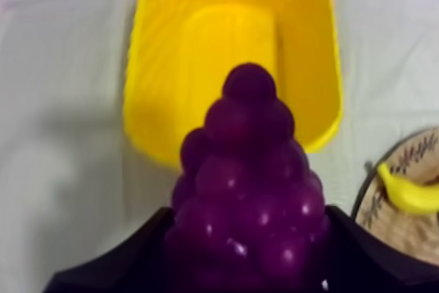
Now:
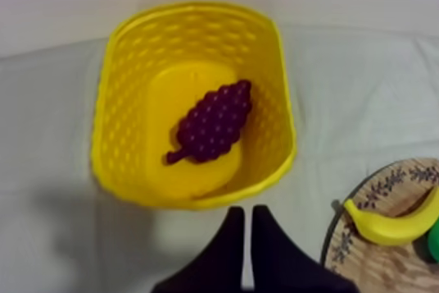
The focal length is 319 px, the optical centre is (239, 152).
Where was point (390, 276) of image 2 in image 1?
[412, 244]
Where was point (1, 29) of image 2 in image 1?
out of view
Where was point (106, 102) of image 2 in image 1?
[138, 50]
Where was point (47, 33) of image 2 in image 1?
out of view
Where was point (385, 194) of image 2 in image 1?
[416, 161]
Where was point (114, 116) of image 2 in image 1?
[146, 64]
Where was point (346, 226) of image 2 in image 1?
[377, 189]
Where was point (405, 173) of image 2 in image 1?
[437, 141]
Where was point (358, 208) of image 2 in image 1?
[390, 172]
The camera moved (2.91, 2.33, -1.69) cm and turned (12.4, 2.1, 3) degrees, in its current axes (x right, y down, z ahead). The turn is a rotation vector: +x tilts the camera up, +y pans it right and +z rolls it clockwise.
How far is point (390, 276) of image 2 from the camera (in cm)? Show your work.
In image 1: (412, 244)
Lens distortion: too large to triangulate
Estimated depth ~ 35.6 cm
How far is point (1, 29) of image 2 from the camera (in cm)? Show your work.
In image 1: out of view, so can't triangulate
Estimated depth ~ 37.7 cm
